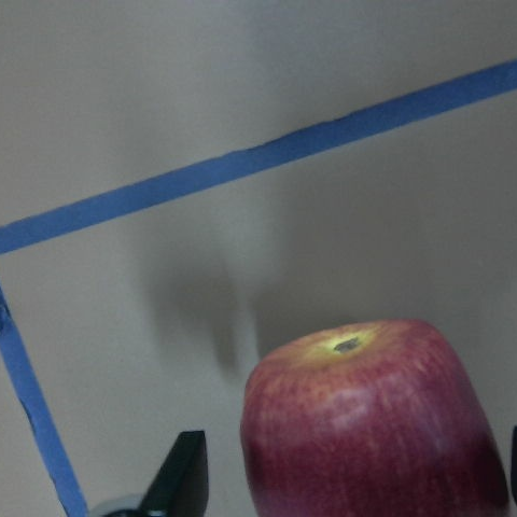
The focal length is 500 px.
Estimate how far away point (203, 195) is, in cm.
17.7
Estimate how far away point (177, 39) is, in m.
0.166
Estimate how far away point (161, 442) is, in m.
0.197
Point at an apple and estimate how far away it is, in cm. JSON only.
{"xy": [363, 424], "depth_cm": 12.4}
